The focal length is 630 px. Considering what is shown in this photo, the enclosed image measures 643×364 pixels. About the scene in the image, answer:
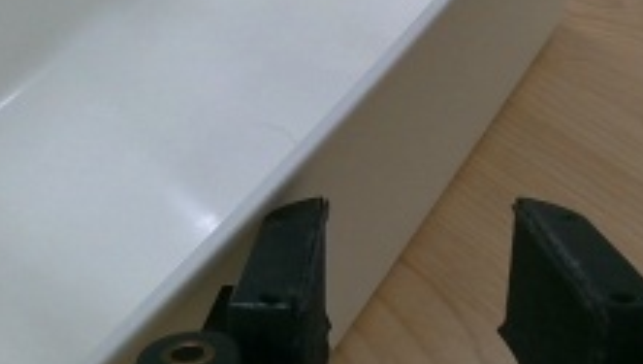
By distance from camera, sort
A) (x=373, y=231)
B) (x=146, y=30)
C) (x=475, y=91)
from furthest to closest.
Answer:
(x=146, y=30)
(x=475, y=91)
(x=373, y=231)

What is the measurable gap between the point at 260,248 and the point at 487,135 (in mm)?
152

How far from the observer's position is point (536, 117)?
0.22 meters

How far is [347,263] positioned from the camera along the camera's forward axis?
6.19 inches

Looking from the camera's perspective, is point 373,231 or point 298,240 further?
point 373,231

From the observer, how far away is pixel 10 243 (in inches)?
8.53

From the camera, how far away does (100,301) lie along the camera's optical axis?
7.71 inches

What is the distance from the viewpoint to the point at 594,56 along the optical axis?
0.24m

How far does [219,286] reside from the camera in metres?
0.09

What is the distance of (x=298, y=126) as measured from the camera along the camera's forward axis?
232 millimetres

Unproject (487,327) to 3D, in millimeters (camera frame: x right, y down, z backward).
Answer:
(47, 41, -174)

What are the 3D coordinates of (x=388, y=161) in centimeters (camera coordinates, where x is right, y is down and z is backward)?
(1.6, -0.5, -14.6)

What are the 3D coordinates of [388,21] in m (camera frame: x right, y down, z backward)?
(0.028, -0.066, -0.263)

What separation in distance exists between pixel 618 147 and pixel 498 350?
8.7 centimetres

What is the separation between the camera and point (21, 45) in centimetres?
26.3

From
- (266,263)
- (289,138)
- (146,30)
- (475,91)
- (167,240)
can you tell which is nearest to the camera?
(266,263)

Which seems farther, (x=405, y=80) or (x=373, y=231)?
(x=373, y=231)

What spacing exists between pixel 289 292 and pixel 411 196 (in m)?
0.11

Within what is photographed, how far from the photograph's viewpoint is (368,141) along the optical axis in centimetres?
12.3

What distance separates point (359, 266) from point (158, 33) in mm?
162

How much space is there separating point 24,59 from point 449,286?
0.636 feet

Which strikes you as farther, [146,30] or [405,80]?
[146,30]

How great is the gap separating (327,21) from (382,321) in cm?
13.9
